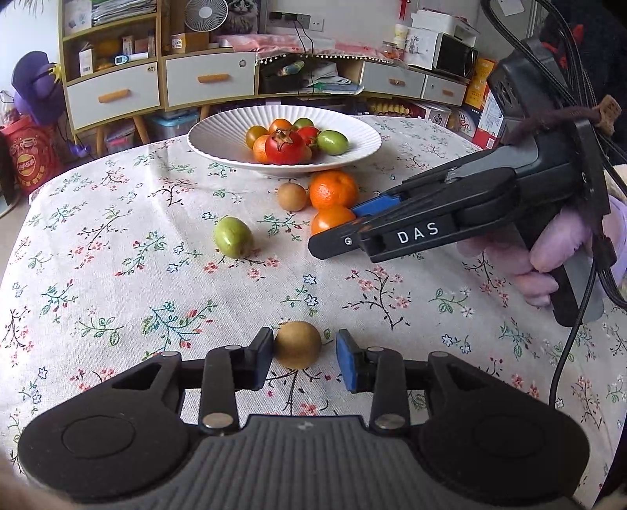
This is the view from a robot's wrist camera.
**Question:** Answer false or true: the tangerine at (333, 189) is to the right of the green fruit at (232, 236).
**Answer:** True.

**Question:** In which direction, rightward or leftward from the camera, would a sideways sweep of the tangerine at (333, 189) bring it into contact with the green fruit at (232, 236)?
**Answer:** Leftward.

